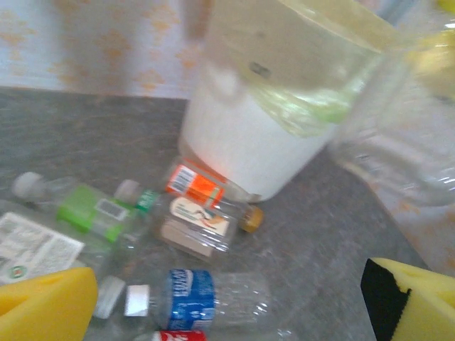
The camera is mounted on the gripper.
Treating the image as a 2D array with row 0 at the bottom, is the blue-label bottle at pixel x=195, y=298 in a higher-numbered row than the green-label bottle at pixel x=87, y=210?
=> no
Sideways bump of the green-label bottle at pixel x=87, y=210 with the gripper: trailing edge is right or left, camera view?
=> right
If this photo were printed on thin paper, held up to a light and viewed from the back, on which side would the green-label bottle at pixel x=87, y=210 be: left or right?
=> right
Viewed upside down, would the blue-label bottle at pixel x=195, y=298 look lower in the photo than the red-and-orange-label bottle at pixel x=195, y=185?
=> no
